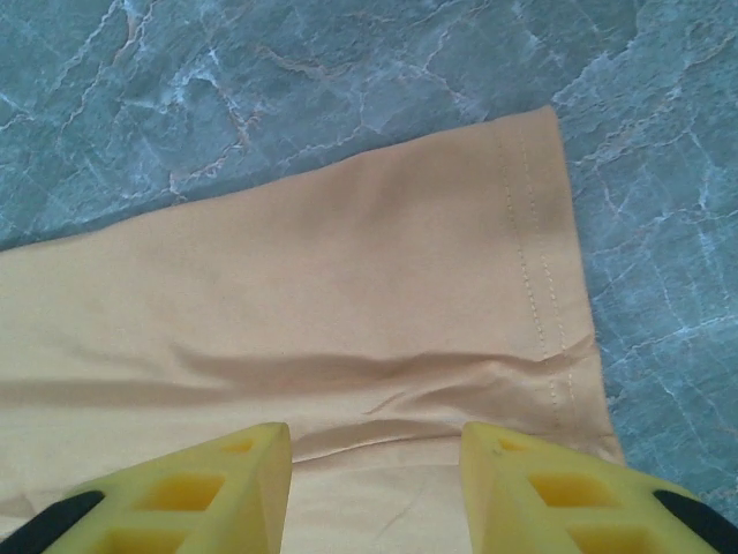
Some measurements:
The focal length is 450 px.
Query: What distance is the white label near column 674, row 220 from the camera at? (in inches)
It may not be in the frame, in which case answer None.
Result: None
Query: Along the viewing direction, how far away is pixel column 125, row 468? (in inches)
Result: 7.1 inches
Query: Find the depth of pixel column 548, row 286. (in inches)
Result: 6.0 inches
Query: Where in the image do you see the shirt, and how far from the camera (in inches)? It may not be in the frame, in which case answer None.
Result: column 346, row 277, 6.2 inches
